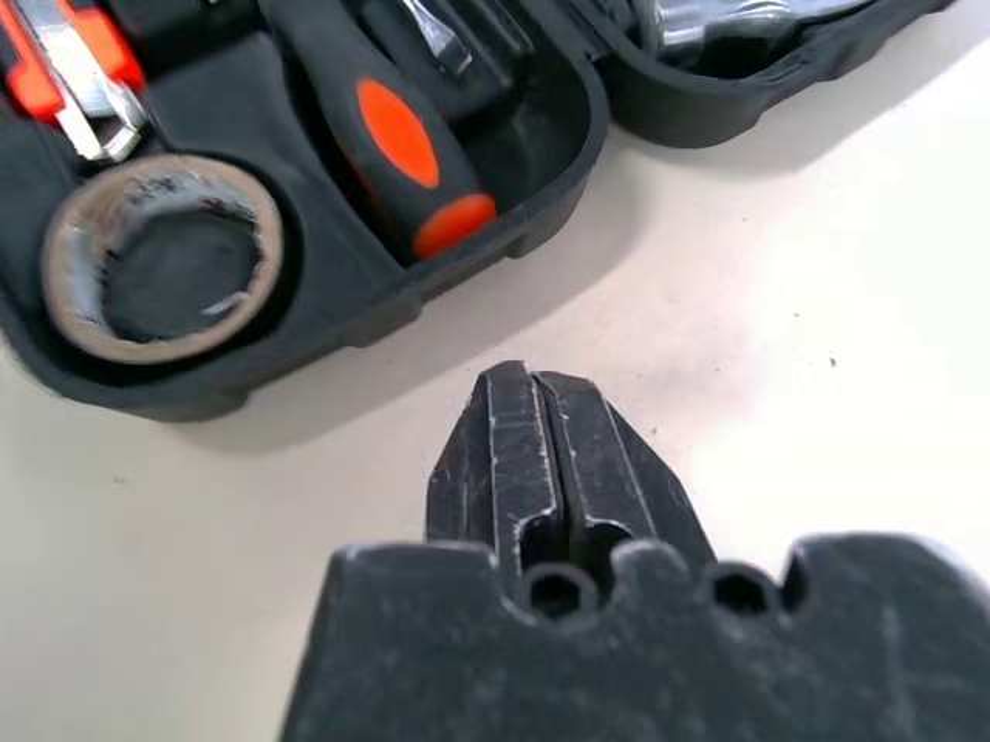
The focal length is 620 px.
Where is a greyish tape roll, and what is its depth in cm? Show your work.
Position in the image: (95, 224)
Endpoints: (42, 260), (282, 260)
Span in the image = 282 - 42 = 240 px
Actual span ≈ 5.1 cm
Depth = focal length * actual span / span in the image = 620 * 5.1 / 240 = 13.2 cm
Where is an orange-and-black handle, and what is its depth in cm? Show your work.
Position in the image: (399, 146)
Endpoints: (335, 140), (415, 89)
Span in the image = sqrt((415 - 335)^2 + (140 - 89)^2) = 95 px
Actual span ≈ 2.3 cm
Depth = focal length * actual span / span in the image = 620 * 2.3 / 95 = 15.0 cm
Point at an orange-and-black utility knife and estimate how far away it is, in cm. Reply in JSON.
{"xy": [73, 76], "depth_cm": 15.8}
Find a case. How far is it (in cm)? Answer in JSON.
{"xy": [559, 70], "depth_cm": 15.5}
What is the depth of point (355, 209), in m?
0.146
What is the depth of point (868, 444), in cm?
14.5
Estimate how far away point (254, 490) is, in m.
0.142
